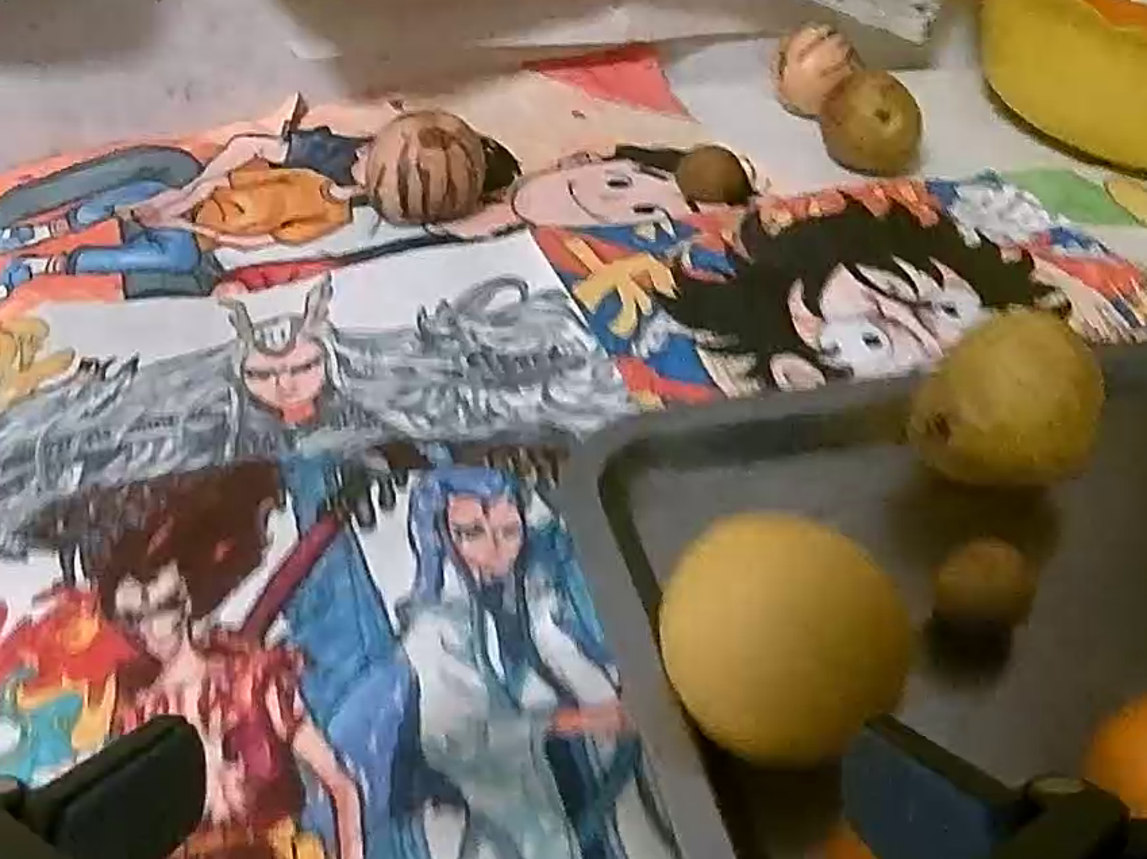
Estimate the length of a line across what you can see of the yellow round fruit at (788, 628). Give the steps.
Actual span: about 5.4 cm
Endpoints: (694, 723), (865, 552)
Apparent span = sqrt((865 - 694)^2 + (723 - 552)^2) = 242 px
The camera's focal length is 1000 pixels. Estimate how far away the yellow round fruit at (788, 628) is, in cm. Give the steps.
Depth = focal length * actual span / apparent span = 1000 * 5.4 / 242 = 22.3 cm
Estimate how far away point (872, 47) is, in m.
0.562
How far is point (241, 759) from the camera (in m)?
0.232
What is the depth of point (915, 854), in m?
0.112
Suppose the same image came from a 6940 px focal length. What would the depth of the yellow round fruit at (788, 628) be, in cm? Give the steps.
Depth = focal length * actual span / apparent span = 6940 * 5.4 / 242 = 154.9 cm
